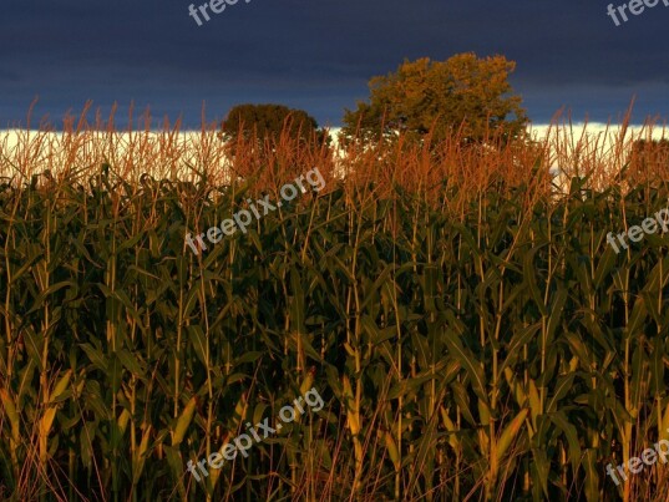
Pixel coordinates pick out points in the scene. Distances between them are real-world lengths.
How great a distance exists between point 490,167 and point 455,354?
3.19 m

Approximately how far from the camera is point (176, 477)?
5325 millimetres

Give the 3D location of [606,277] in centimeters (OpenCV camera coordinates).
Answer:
(162, 16, 593)

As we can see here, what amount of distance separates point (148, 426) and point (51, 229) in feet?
4.29

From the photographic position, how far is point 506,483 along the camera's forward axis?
5.94 meters

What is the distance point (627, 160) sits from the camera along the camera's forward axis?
7.09 meters

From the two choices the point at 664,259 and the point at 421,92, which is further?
the point at 421,92

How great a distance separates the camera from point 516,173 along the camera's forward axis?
9.81 metres

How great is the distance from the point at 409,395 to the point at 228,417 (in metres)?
1.04

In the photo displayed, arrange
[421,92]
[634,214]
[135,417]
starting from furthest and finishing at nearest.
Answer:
1. [421,92]
2. [634,214]
3. [135,417]

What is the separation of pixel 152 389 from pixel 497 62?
41.4 metres

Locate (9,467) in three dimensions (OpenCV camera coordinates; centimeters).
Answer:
(-188, 125, 559)

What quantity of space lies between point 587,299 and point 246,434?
2066 millimetres

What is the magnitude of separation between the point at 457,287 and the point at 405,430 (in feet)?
2.89

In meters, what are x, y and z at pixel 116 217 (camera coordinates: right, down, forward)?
(-1.22, -0.19, 5.45)

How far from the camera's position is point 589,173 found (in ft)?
21.2

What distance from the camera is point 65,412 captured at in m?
5.74

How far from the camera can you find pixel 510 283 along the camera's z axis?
5698mm

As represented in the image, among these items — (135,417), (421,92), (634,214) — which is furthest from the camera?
(421,92)

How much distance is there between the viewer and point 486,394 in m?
5.41

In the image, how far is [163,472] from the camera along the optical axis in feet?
18.0

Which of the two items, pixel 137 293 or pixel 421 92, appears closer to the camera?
pixel 137 293
